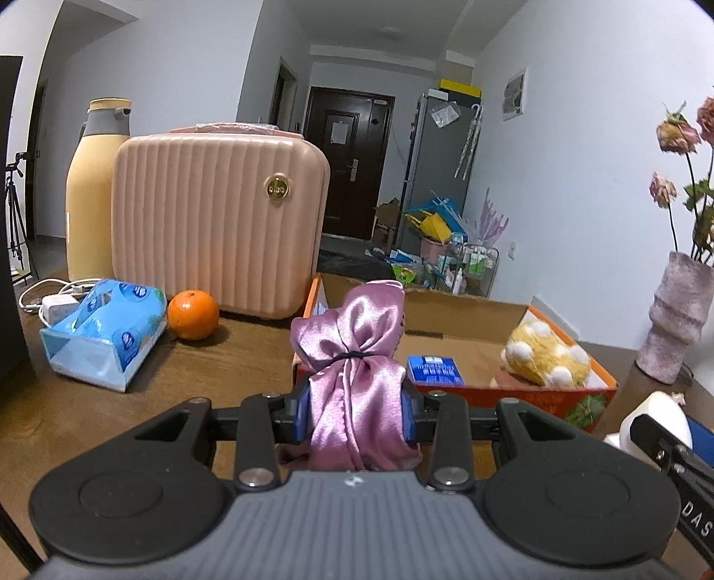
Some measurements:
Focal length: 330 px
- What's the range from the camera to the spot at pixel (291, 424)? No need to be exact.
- 9 centimeters.
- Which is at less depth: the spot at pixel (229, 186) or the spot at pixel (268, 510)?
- The spot at pixel (268, 510).
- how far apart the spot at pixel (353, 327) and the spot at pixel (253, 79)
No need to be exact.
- 290 centimeters.
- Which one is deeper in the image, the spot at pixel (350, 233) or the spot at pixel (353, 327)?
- The spot at pixel (350, 233).
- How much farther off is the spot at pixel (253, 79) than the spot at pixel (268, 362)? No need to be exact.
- 189 centimeters.
